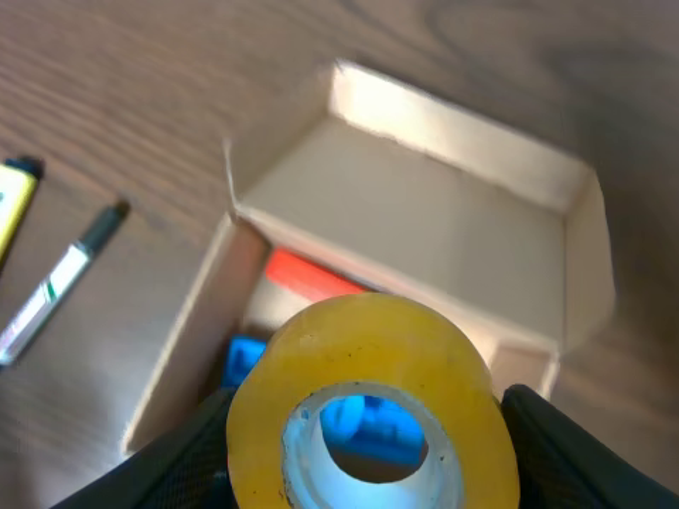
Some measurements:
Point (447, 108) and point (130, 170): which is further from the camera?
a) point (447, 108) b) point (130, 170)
b
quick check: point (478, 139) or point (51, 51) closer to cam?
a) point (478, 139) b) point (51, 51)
a
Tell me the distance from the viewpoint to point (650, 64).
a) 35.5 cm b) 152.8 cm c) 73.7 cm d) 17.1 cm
a
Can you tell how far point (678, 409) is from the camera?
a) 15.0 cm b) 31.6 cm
b
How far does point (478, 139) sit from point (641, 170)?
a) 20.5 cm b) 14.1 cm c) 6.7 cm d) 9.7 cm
b
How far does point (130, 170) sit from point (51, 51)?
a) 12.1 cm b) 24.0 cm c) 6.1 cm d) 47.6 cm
a
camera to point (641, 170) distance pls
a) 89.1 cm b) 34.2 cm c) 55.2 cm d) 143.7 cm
b
